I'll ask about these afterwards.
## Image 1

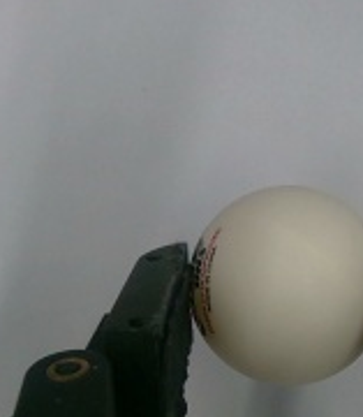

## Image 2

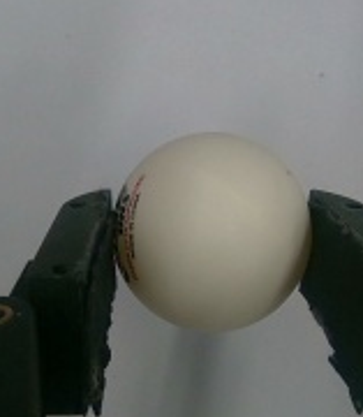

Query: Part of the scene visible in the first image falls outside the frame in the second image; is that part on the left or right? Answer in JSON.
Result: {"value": "left"}
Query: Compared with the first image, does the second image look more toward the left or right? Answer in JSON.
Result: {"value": "right"}
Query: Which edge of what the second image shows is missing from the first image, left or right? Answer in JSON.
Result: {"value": "right"}
